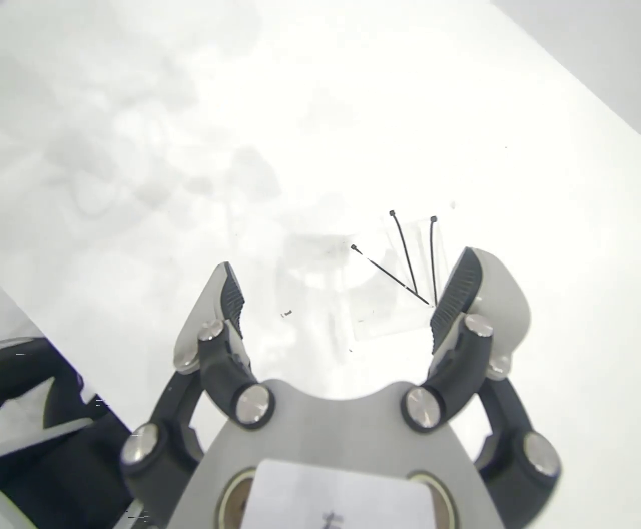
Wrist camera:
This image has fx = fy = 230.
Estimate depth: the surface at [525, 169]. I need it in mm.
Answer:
about 230 millimetres
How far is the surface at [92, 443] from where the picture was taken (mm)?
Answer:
about 395 millimetres
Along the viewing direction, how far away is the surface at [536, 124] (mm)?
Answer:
about 230 millimetres
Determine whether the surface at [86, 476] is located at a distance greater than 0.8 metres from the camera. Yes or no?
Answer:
no
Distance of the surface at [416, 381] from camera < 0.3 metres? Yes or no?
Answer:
yes
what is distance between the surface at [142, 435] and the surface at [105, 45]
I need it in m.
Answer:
about 0.383 metres
